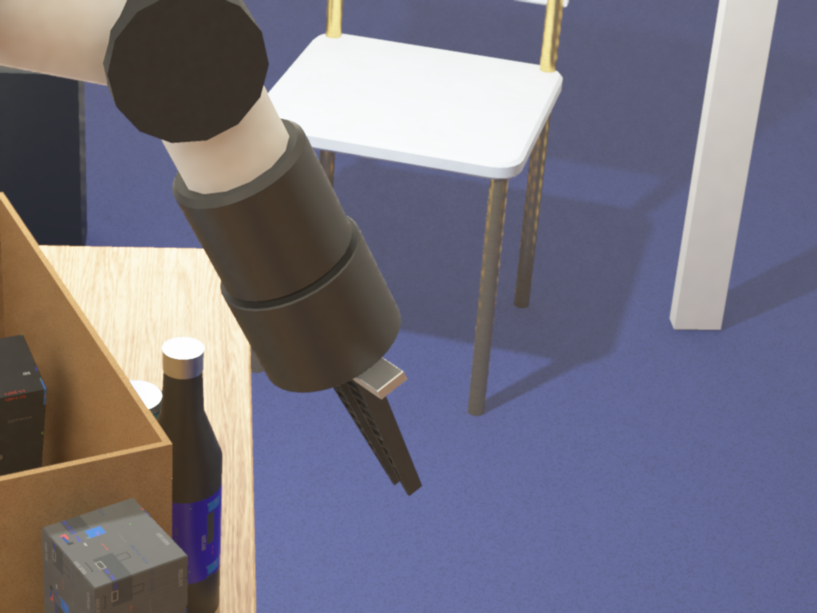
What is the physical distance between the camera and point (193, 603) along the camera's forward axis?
56.17 inches

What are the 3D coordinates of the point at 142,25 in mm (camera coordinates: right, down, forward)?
(-114, -121, 803)

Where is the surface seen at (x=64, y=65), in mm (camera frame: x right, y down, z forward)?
(-151, -106, 817)

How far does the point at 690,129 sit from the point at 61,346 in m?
2.865

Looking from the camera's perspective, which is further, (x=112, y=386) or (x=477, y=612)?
(x=477, y=612)

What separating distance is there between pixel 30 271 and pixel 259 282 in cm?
64.9

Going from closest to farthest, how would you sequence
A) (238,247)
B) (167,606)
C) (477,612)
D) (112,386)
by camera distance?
(238,247) → (167,606) → (112,386) → (477,612)

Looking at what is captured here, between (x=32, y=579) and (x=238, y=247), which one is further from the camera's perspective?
(x=32, y=579)

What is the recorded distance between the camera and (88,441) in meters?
1.430

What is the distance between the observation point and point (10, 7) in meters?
0.793

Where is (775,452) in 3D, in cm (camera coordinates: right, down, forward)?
(59.6, 23.7, 303.6)

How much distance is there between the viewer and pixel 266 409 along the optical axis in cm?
304.6

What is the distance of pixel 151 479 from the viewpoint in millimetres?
1260

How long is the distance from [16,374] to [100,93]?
108.23 inches

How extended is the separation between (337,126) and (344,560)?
682 mm

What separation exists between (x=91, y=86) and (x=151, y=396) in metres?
2.762

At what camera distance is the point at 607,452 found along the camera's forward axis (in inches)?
118.15

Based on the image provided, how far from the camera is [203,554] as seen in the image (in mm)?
1409

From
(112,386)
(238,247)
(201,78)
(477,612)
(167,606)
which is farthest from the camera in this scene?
(477,612)

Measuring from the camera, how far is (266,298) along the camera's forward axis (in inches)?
35.38

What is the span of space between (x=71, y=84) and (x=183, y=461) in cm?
197.0

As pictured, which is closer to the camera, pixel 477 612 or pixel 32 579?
pixel 32 579

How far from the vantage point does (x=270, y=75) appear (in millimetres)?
4247
